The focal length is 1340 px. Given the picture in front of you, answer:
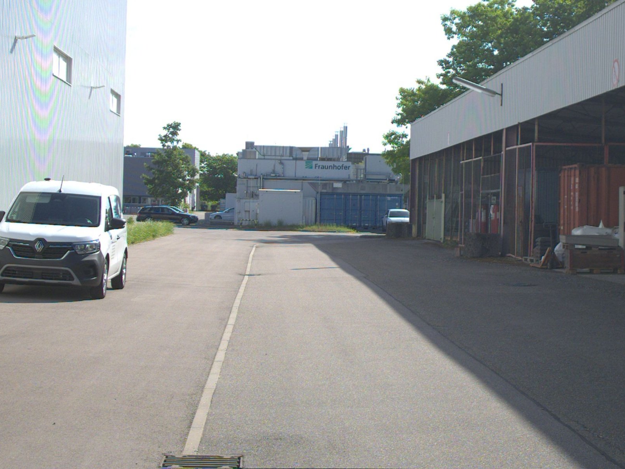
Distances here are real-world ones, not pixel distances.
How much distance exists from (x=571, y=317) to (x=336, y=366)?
20.8 feet

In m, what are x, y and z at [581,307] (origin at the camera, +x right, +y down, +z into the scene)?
(4.01, 1.08, 20.07)

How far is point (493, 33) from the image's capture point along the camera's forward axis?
7346cm

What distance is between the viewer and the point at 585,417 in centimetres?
977

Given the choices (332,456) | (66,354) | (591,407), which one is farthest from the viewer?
(66,354)

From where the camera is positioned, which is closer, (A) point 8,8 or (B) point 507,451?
(B) point 507,451

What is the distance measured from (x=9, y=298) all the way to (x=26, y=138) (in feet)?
63.1

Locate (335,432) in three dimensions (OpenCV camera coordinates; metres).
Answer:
(0.16, 1.38, 9.44)

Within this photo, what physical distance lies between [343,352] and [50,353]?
3.09 metres

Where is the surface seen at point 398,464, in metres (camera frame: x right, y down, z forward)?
(0.52, 1.38, 8.13)

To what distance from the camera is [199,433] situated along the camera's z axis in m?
9.38

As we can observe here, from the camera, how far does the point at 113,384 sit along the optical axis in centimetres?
1148

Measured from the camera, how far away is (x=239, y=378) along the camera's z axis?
12322 millimetres

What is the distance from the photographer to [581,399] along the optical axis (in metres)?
10.6

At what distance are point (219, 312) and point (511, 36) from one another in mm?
54625

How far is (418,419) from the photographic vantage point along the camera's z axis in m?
9.76

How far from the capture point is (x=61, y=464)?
801cm

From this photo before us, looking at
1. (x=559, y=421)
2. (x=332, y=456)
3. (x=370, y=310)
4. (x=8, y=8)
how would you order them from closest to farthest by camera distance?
(x=332, y=456), (x=559, y=421), (x=370, y=310), (x=8, y=8)

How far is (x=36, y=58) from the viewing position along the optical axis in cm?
3932

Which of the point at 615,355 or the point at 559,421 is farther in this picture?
the point at 615,355

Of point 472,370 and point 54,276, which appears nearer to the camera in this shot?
point 472,370

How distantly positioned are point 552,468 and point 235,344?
7.72m

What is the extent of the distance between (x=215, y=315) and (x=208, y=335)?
2.88 metres
